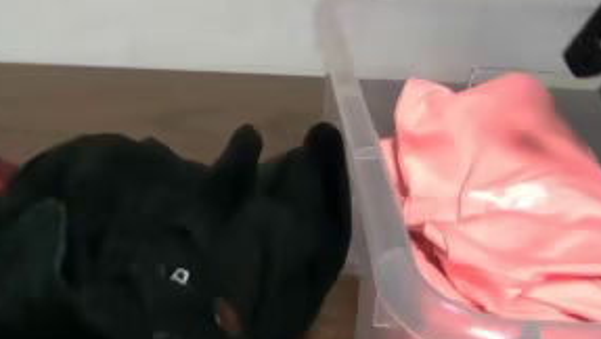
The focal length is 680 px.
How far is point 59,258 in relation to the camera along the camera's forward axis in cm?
24.2

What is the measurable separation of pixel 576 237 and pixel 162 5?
38.9 cm

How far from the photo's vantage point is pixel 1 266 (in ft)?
0.82

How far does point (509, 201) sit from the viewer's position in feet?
1.23

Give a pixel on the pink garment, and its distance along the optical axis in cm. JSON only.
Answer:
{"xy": [514, 204], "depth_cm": 37.4}

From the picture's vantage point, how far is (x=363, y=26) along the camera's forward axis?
388mm

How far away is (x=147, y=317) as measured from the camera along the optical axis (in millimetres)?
253

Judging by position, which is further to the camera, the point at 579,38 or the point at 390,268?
the point at 579,38

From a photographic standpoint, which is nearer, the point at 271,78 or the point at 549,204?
the point at 549,204

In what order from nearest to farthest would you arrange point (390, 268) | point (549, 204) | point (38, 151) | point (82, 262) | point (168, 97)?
1. point (390, 268)
2. point (82, 262)
3. point (549, 204)
4. point (38, 151)
5. point (168, 97)

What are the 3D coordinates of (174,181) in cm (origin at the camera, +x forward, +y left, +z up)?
(35.1, 6.6, -0.6)

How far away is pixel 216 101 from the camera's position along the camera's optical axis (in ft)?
1.85

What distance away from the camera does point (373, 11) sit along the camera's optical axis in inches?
15.21

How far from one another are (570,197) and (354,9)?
150 millimetres

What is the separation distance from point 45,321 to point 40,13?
1.359ft

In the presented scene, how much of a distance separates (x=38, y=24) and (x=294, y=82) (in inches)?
9.17

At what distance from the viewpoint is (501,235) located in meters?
0.35

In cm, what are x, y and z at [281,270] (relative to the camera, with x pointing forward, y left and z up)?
(30.5, 0.9, -4.5)
